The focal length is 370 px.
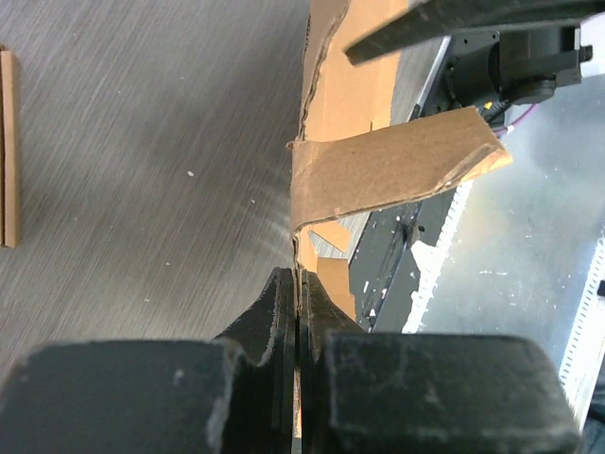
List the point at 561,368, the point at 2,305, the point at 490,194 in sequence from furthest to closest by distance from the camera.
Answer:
the point at 561,368
the point at 490,194
the point at 2,305

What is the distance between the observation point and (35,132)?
271 mm

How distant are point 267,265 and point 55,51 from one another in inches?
9.55

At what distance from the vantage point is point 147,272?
1.024ft

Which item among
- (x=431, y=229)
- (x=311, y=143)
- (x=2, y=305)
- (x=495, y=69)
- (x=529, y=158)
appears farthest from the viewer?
(x=529, y=158)

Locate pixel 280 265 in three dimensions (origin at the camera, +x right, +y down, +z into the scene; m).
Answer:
(-0.023, 0.036, 0.369)

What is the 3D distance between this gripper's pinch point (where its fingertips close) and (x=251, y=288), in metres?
0.215

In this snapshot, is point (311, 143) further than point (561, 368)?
No

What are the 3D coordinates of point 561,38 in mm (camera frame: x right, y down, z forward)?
(233, -172, 332)

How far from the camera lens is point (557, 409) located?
0.030 metres

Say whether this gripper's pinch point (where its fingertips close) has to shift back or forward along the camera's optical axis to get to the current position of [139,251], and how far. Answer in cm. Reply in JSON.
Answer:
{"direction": "forward", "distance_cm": 15.9}

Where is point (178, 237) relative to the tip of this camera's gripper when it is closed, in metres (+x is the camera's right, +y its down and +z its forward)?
(-0.105, -0.010, 0.173)

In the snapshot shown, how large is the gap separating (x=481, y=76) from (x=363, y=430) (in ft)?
1.519

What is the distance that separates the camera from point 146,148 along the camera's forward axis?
0.307 metres

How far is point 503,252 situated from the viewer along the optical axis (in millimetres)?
529

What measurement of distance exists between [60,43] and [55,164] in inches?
3.55

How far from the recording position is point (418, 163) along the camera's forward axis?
68 mm

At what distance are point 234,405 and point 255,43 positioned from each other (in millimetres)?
365

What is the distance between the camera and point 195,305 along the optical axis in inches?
13.04

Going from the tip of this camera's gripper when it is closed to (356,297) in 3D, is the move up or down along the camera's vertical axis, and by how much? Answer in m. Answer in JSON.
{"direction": "down", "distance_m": 0.058}

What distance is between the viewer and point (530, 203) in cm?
55.5

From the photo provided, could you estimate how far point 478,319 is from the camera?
0.511 metres

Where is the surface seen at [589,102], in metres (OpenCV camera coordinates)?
(0.482, -0.213, 0.619)

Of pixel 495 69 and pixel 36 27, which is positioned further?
pixel 495 69

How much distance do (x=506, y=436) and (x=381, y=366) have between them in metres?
0.011
